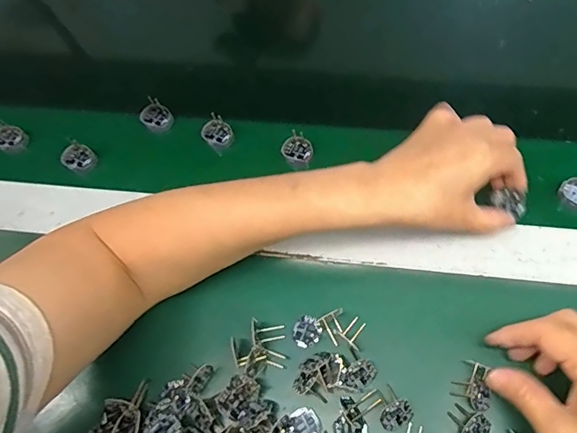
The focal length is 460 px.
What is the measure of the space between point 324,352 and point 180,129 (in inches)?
10.79

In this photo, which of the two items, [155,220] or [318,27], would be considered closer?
[155,220]

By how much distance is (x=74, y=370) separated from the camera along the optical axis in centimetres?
35.2

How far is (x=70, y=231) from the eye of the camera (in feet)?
1.21

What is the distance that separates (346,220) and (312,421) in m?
0.15

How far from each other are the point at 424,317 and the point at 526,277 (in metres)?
0.09

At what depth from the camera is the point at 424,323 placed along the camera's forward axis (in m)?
0.38

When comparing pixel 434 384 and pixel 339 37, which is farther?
pixel 339 37

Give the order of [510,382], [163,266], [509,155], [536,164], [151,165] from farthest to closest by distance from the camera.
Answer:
[151,165]
[536,164]
[163,266]
[509,155]
[510,382]

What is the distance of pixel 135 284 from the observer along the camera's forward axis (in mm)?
357

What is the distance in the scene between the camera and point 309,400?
0.35 m

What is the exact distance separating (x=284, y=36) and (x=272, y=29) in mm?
36

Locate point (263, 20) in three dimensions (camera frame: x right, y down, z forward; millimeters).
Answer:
(-44, -409, 978)

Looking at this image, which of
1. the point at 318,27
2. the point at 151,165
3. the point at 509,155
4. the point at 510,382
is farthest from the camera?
the point at 318,27

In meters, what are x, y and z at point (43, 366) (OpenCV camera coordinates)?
(-0.136, 0.086, 0.301)

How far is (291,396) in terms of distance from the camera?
0.36 metres

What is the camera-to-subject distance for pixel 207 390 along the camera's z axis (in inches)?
14.64

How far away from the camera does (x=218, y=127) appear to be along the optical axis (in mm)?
479

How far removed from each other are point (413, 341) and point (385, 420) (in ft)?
0.26

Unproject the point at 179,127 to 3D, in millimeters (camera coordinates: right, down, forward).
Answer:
(-106, -91, 501)

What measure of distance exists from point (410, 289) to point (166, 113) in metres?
0.31

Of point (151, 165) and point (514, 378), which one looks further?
point (151, 165)

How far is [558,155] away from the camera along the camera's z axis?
39.1 cm
